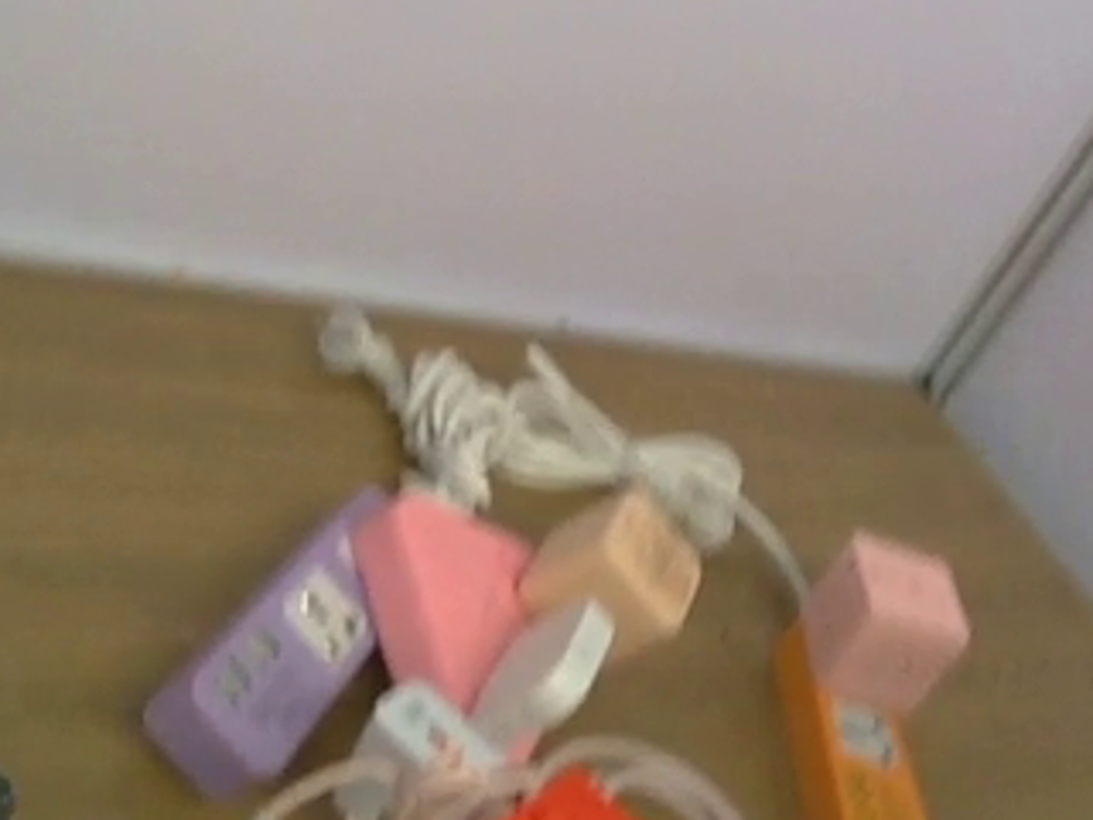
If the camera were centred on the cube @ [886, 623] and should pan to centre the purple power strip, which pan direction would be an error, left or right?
right
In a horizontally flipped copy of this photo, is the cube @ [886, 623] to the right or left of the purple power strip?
left
